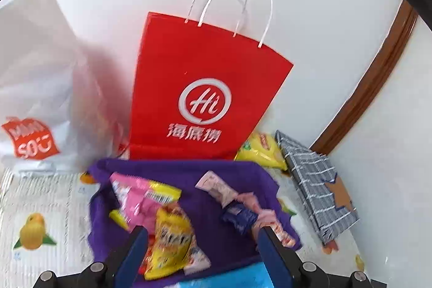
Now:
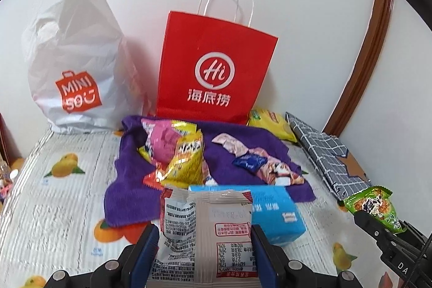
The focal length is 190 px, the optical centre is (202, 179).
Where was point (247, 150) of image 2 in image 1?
[235, 196]
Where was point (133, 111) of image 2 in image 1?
[100, 152]
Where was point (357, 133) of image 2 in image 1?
[348, 156]
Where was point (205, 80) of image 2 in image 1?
[192, 113]
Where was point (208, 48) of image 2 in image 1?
[199, 73]
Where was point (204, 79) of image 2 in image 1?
[190, 113]
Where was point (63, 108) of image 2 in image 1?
[16, 156]
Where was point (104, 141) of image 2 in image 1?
[70, 194]
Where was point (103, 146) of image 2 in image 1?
[70, 202]
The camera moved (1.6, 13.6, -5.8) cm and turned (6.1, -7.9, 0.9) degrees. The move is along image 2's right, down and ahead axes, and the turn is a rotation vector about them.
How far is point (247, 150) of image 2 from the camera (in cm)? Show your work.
Same point in image 1: (235, 196)
Lens distortion: small
With the camera's turn undone = (235, 196) rotated by (-6.1, 7.9, -0.9) degrees = (264, 217)
Shift in y = 217 - 150 = 67 px
Pixels from centre = 217 - 179 = 38 px
Depth = (focal length · move down - pixels from centre · move ahead) / shift = (190 · 13.6 - 38 · (-5.8)) / 67 = (2584 - (-220.4)) / 67 = 2804.4 / 67 = 41.9 cm
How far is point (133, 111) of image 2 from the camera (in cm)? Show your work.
Same point in image 1: (100, 152)
Lens distortion: too large to triangulate
Depth by eye ≈ 37.4 cm
